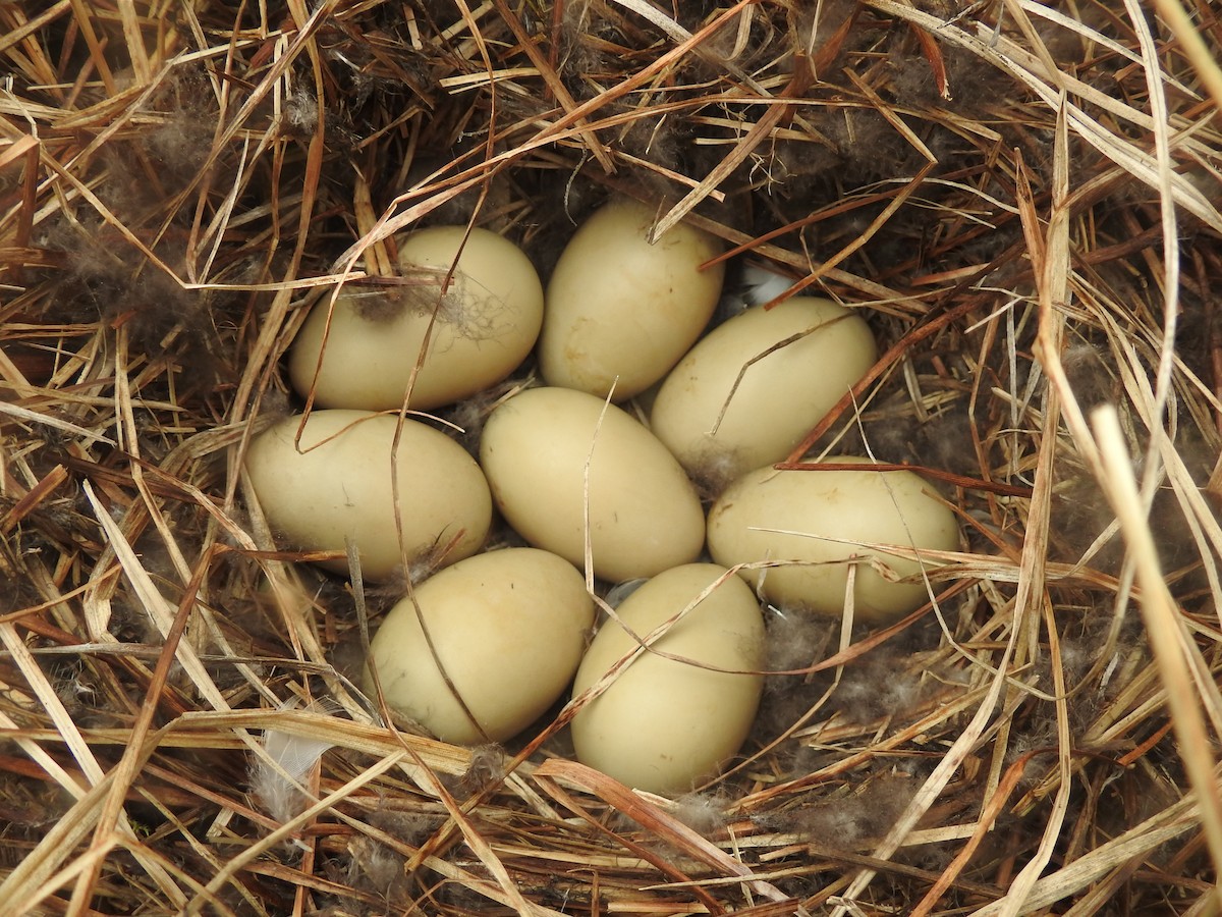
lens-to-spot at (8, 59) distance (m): 0.267
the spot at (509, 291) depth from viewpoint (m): 0.288
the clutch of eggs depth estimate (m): 0.275
